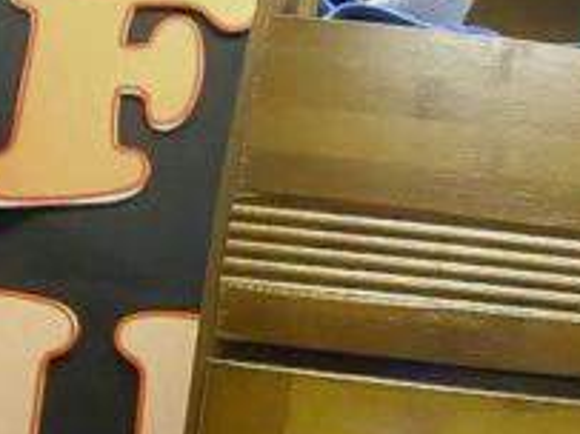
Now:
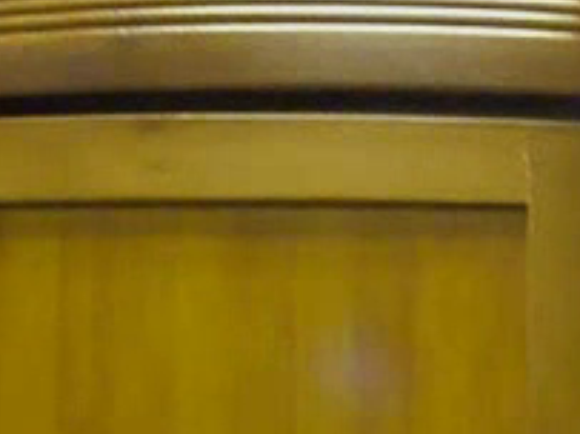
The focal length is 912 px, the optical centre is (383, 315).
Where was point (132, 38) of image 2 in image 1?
[506, 318]
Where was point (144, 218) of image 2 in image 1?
out of view
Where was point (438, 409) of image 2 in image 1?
out of view
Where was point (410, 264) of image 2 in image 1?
out of view
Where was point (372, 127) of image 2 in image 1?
out of view
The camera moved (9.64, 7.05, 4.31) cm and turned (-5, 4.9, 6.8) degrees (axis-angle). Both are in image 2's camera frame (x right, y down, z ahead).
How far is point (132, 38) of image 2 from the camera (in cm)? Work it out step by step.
In image 1: (506, 318)
Lens distortion: too large to triangulate
Depth by eye ≈ 27.5 cm
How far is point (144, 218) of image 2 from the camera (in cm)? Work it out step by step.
In image 1: out of view, so can't triangulate
Depth by eye ≈ 27.2 cm
